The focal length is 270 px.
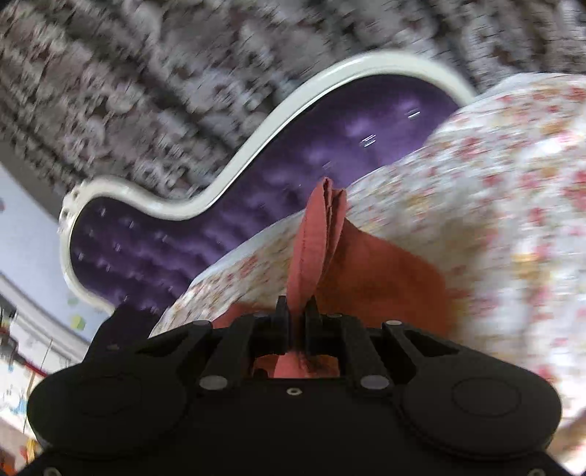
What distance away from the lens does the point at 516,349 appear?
17.0cm

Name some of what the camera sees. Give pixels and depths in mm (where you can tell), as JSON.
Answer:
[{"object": "pale wall", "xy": [22, 227]}, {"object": "pants", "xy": [315, 238]}, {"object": "bedspread", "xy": [513, 176], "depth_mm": 263}]

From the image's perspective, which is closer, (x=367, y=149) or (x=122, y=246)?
(x=367, y=149)

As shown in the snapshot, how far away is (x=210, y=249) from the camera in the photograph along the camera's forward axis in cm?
80.6

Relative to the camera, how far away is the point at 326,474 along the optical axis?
0.110 feet

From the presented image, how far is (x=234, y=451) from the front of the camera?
36 millimetres

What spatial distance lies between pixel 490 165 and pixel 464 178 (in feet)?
0.15

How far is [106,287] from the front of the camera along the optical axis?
0.83m

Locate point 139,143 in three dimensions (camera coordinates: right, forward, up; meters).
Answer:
(-0.464, 0.686, 0.287)

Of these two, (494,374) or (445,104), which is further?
(445,104)

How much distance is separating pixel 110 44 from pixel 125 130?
27.9 centimetres

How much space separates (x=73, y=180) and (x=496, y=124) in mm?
1298

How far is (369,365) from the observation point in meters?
0.06

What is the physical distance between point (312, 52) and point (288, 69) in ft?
0.28

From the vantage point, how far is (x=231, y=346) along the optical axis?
7.5cm

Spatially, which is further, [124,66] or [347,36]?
[124,66]

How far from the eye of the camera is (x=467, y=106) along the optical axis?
0.40 meters

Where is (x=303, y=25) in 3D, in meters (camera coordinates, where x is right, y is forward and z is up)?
(0.015, 0.399, 0.403)
